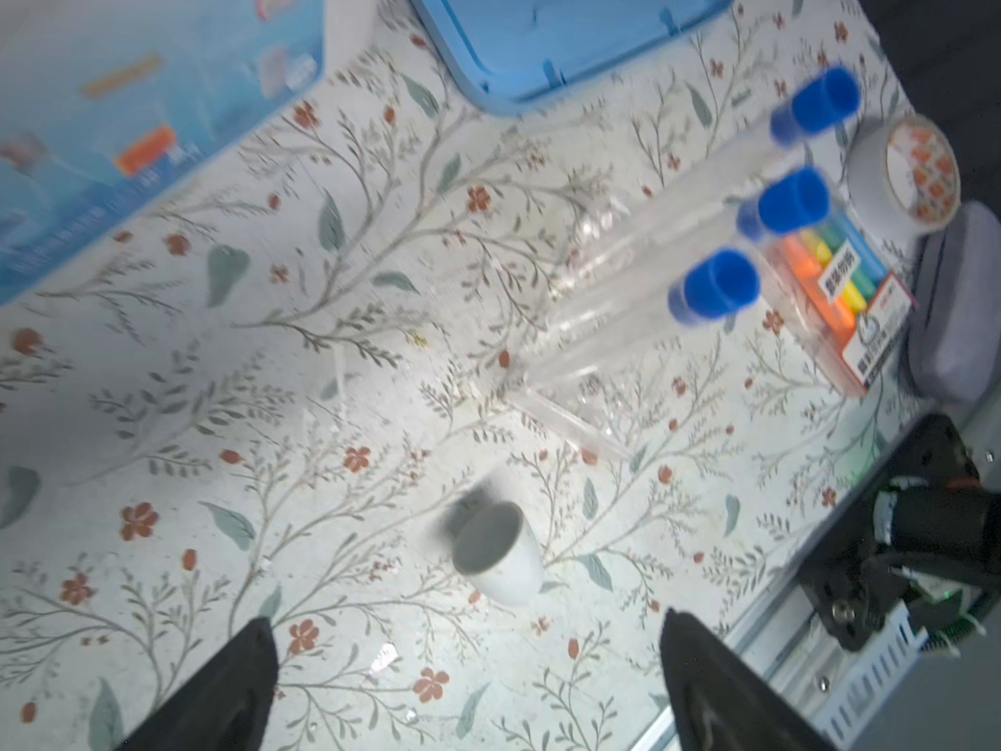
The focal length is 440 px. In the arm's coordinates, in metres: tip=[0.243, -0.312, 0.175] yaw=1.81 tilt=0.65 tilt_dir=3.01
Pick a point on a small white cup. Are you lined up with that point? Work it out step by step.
Small white cup: at (497, 558)
Spot straight below the gripper: (390, 527)
Gap right in the picture ≈ 0.048 m
Gap up in the picture ≈ -0.010 m
Picture right, in the arm's axes = (cos(yaw), sin(yaw)) = (cos(1.81), sin(1.81)) = (-0.237, 0.972)
Picture up, in the arm's axes = (-sin(yaw), cos(yaw)) = (-0.972, -0.237)
Move = gap right × picture right + gap up × picture up = 0.048 × (-0.237, 0.972) + (-0.010) × (-0.972, -0.237) = (-0.002, 0.049) m
Goal = tip + move = (0.243, -0.312) + (-0.002, 0.049) = (0.241, -0.263) m
Distance to move = √((-0.002)² + 0.049²) = 0.049 m
Lined up (within 0.02 m)? 0.049 ≥ 0.02, so no
